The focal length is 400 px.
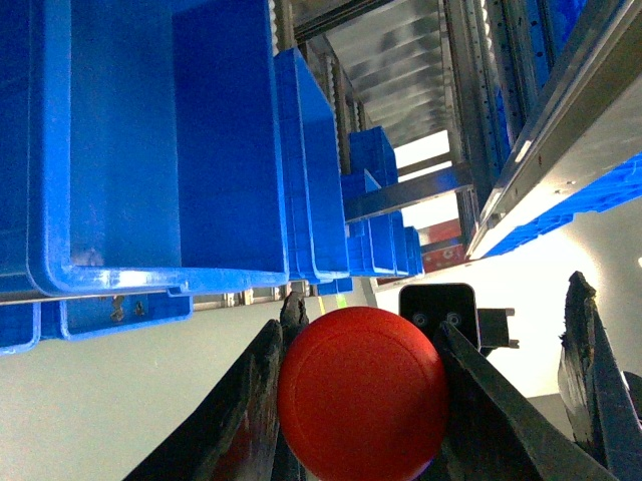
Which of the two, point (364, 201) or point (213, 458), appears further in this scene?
point (364, 201)

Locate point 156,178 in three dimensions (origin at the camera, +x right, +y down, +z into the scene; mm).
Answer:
(-233, -94, 568)

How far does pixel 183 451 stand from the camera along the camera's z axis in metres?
0.06

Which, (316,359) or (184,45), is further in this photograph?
(184,45)

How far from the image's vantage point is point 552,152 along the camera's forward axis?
388 mm

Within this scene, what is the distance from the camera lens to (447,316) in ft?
0.71

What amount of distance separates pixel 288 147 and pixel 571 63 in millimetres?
522

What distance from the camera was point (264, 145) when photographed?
22.64 inches

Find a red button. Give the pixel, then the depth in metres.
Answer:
(361, 402), 0.082 metres

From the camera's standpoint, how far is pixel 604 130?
11.50 inches

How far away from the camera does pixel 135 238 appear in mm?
515

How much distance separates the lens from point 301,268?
69.3cm

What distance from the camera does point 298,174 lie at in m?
0.69

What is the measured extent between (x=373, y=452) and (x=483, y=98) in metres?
1.03

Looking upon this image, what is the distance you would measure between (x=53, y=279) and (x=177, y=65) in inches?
20.06

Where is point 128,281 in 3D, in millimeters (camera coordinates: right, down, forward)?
(-135, 26, 280)

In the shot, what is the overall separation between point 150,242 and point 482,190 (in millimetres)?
739
